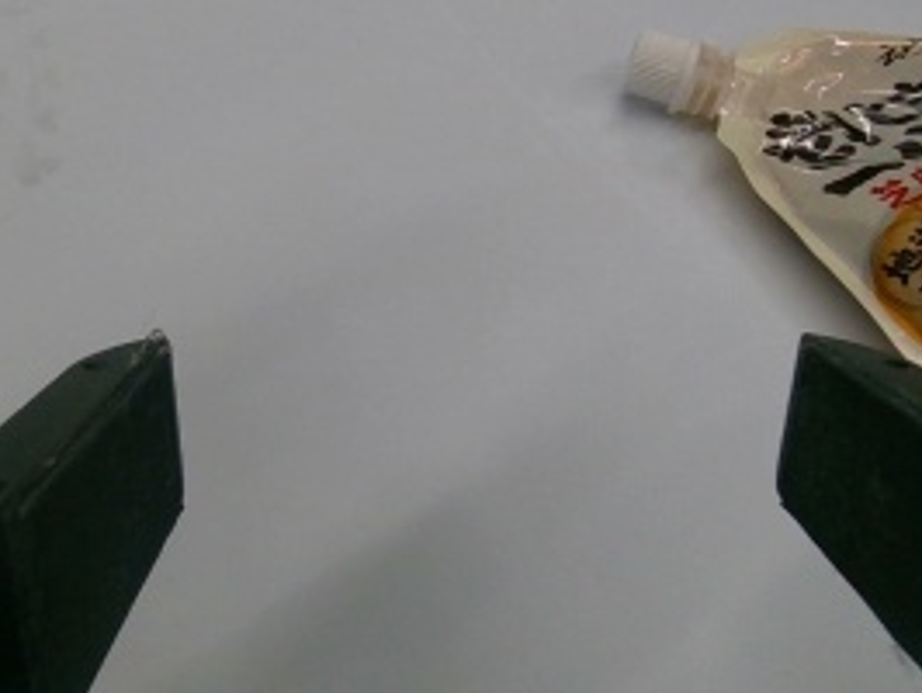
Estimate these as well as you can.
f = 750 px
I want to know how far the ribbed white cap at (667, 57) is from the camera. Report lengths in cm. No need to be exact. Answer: approx. 20cm
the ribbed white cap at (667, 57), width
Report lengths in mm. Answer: approx. 17mm
